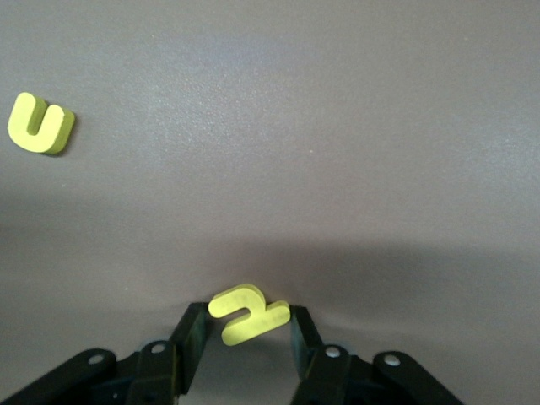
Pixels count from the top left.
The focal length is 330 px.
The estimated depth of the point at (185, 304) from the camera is 15.8 cm.
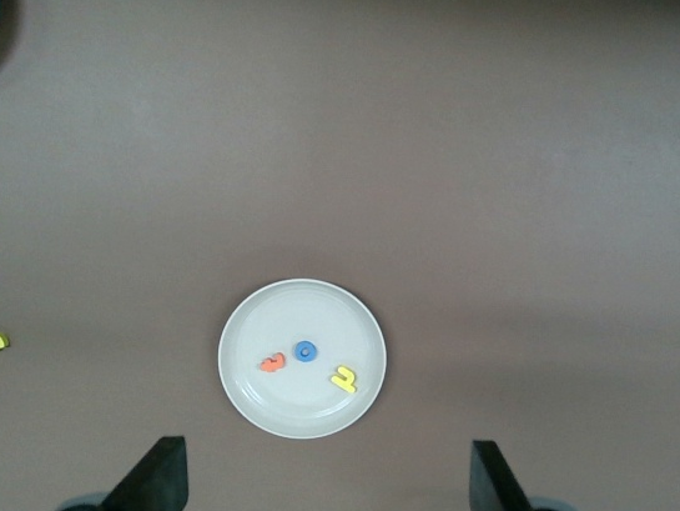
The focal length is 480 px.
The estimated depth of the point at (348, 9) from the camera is 54.6 cm.
